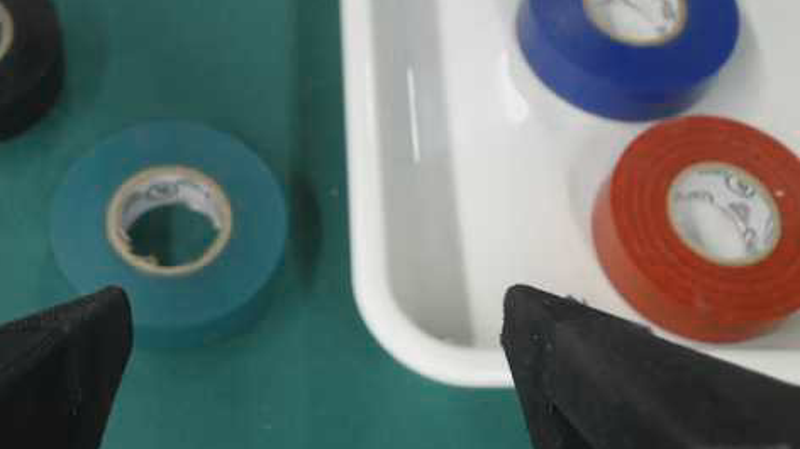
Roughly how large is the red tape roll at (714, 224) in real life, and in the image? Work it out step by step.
Real span ~ 7.2 cm
Edge pixels: (629, 146), (793, 310)
Apparent span = sqrt((793 - 629)**2 + (310 - 146)**2) = 232 px
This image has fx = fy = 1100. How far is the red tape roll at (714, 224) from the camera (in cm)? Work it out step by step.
Distance from the camera = focal length * real span / apparent span = 1100 * 7.2 / 232 = 34.1 cm
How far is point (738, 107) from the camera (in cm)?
39.0
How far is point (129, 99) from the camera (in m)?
0.367
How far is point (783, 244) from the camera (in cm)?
34.2
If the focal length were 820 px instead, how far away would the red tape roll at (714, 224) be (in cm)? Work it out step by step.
Distance from the camera = focal length * real span / apparent span = 820 * 7.2 / 232 = 25.4 cm
